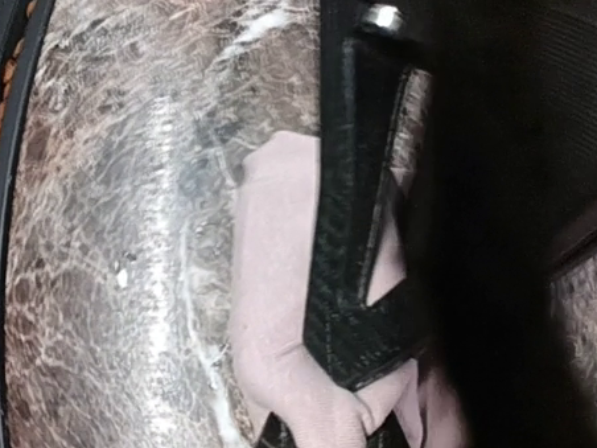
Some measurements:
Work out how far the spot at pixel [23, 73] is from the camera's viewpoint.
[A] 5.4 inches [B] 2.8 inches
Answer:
[A] 5.4 inches
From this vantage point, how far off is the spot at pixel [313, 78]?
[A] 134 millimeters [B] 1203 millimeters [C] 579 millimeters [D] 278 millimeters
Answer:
[A] 134 millimeters
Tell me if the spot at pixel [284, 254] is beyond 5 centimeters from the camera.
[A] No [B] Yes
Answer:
[B] Yes
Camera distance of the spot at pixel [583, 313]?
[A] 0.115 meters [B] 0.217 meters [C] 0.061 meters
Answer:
[A] 0.115 meters
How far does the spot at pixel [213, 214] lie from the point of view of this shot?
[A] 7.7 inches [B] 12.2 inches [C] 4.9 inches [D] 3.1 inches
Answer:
[C] 4.9 inches
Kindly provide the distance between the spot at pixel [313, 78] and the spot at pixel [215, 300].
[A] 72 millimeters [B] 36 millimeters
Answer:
[A] 72 millimeters
